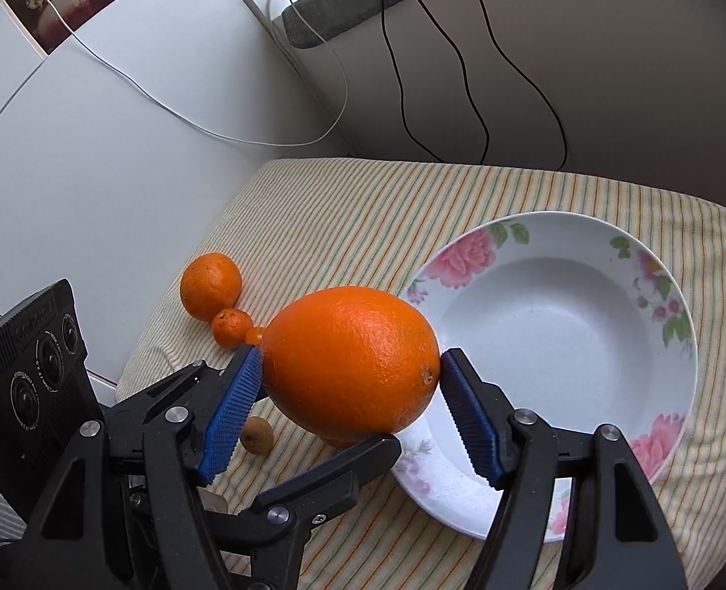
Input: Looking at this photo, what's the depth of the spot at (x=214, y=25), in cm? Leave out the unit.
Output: 32.7
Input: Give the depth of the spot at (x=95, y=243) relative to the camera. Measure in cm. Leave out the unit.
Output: 32.3
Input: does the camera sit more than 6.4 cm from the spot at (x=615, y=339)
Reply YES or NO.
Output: YES
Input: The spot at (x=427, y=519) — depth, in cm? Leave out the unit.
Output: 14.9
